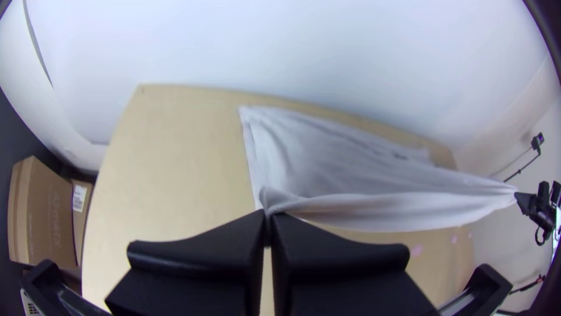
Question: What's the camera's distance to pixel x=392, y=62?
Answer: About 38.9 cm

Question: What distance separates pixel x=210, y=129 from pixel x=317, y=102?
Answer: About 29.8 cm

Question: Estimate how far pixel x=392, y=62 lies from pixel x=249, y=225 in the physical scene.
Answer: About 51.9 cm

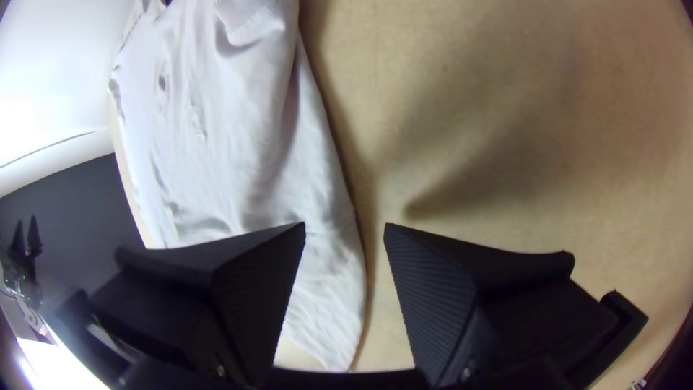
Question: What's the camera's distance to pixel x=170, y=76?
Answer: About 20.1 cm

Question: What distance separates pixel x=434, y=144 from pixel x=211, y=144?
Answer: About 16.8 cm

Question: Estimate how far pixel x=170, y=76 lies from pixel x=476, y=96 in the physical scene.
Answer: About 27.0 cm

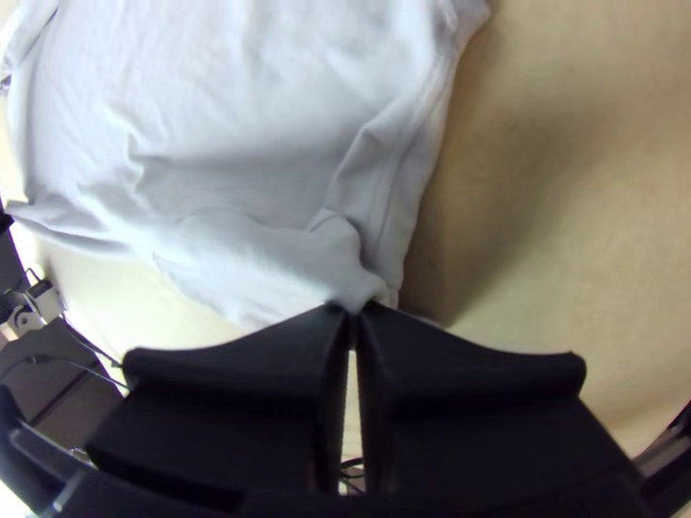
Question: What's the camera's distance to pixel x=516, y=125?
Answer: About 12.5 cm

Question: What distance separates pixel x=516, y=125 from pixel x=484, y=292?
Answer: About 9.2 cm

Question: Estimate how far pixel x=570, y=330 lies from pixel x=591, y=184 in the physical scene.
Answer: About 9.3 cm

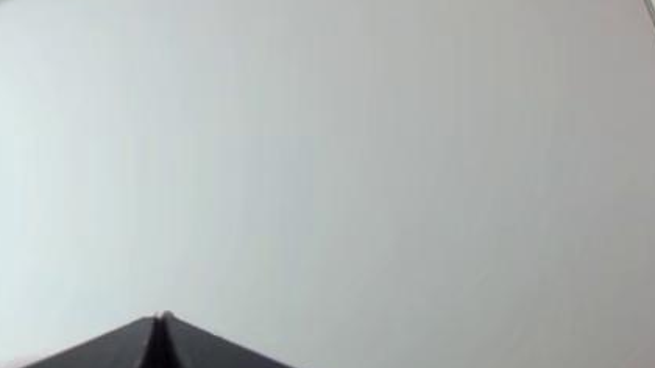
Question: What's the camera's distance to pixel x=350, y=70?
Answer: About 70.5 cm

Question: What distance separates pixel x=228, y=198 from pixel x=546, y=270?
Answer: About 43.7 cm

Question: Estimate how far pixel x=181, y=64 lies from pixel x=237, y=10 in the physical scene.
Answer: About 11.4 cm

